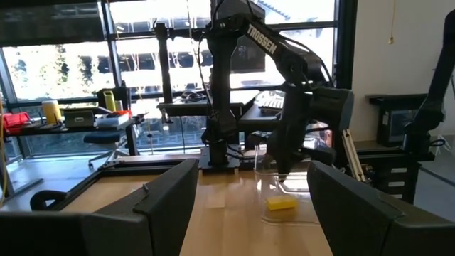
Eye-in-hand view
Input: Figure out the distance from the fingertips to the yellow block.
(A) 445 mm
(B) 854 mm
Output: (A) 445 mm
